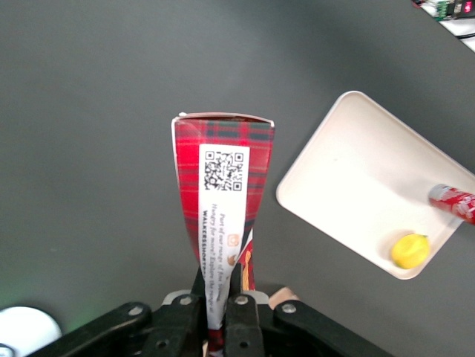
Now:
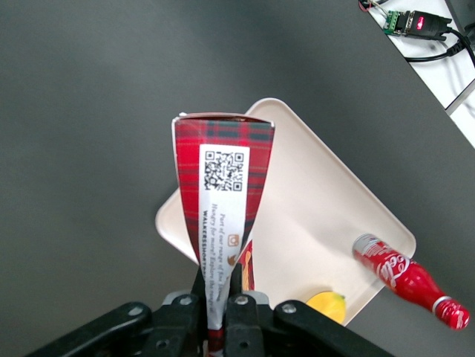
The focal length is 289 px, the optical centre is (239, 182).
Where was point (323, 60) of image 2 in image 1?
[387, 54]
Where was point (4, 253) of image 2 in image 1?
[177, 232]
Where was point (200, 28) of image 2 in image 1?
[292, 51]
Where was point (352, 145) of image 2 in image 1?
[418, 115]
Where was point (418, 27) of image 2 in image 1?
[467, 10]
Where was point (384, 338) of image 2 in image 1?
[465, 268]
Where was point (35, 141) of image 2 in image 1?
hidden
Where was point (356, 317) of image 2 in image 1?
[438, 253]
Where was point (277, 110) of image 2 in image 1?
[356, 99]
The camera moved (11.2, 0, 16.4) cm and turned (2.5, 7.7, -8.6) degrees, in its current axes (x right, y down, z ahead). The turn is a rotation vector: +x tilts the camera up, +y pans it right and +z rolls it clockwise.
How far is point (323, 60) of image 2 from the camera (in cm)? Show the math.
Same point in image 1: (387, 54)
Lens distortion: small
Corrected for the turn = (387, 54) rotated by (-2.5, -7.7, 8.6) degrees = (354, 95)
Disparity in y = 95 - 60 = 35 px
Pixels from centre = 95 - 182 = -87 px
Depth = (focal length · move down - pixels from centre · move ahead) / disparity = (289 · 0 - (-87) · 16.4) / 35 = (0 - (-1426.8)) / 35 = 1426.8 / 35 = 40.8 cm
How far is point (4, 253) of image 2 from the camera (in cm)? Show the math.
Same point in image 1: (177, 232)
Lens distortion: small
Corrected for the turn = (177, 232) rotated by (-2.5, -7.7, 8.6) degrees = (126, 234)
Disparity in x = 126 - 4 = 122 px
Pixels from centre = 126 - 239 = -113 px
Depth = (focal length · move right - pixels from centre · move ahead) / disparity = (289 · 11.2 - (-113) · 16.4) / 122 = (3236.8 - (-1853.2)) / 122 = 5090 / 122 = 41.7 cm
